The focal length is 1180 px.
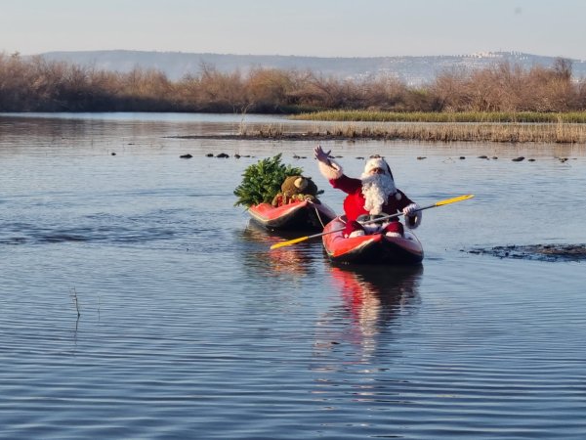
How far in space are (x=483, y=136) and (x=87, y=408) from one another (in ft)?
154

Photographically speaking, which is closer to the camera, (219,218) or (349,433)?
(349,433)

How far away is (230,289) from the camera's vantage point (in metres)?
14.4

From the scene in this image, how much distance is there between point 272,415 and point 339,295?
19.8ft

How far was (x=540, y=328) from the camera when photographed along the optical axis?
11.9 meters

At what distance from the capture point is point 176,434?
7.81 m

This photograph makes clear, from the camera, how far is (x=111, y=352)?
10366 millimetres

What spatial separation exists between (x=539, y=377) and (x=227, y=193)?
19.3 metres

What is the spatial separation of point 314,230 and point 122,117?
5908 cm

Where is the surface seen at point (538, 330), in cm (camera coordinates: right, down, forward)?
(244, 110, 1172)

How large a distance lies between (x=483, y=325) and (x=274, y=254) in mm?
6636

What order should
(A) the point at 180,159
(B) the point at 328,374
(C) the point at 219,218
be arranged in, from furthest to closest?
(A) the point at 180,159 > (C) the point at 219,218 > (B) the point at 328,374

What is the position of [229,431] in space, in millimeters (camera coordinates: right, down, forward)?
(-429, 1418, 7890)

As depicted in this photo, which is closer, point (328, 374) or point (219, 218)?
point (328, 374)

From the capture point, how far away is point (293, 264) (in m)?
17.2

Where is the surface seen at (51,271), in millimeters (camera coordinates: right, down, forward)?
(-3234, 686, 15716)

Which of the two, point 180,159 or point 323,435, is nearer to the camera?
point 323,435

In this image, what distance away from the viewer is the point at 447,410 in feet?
27.7

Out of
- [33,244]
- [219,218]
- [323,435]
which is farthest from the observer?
[219,218]

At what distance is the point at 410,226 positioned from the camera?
56.3 feet

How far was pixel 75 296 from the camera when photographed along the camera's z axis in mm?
12601

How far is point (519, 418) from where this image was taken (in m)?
8.24

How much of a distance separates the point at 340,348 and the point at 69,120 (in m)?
61.7
